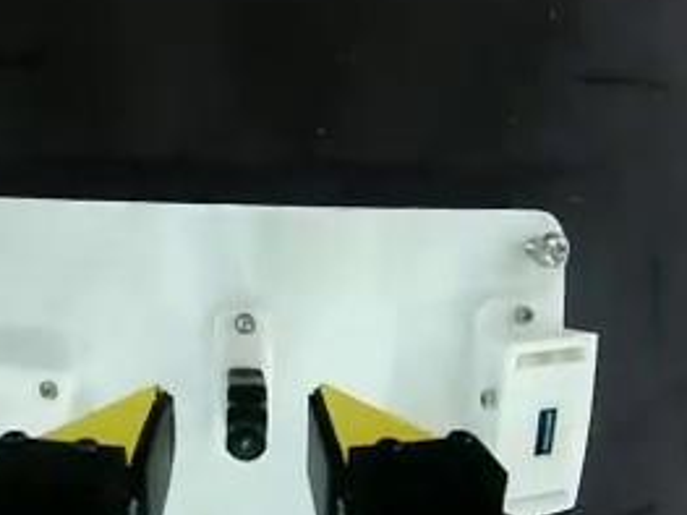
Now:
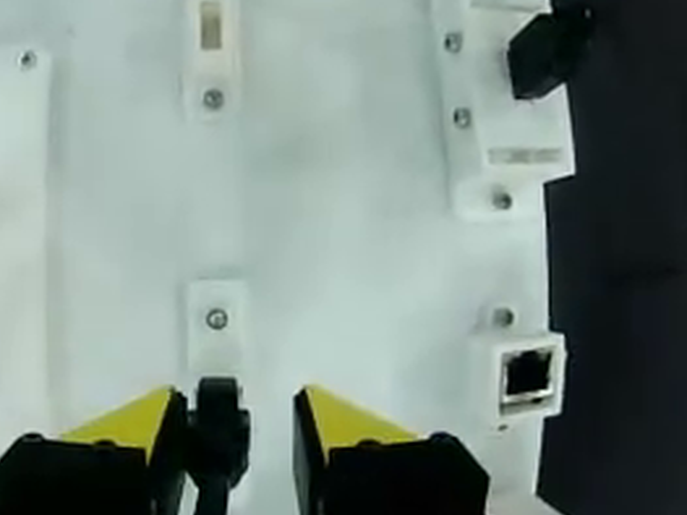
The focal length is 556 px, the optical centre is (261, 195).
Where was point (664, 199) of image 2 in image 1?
[662, 457]
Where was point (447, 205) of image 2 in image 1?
hidden
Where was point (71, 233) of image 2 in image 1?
out of view
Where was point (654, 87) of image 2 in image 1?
[680, 350]
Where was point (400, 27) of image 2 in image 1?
[439, 350]
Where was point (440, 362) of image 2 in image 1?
out of view
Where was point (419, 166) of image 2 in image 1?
hidden
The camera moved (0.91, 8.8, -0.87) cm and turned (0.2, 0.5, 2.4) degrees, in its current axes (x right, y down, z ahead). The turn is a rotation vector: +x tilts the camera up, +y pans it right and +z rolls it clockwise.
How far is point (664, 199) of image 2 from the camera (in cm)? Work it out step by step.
Match in image 1: (662, 457)
Lens distortion: too large to triangulate
Depth by eye ≈ 15.4 cm
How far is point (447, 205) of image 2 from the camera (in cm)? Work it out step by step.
Match in image 1: hidden, so can't triangulate
Depth by eye ≈ 14.4 cm
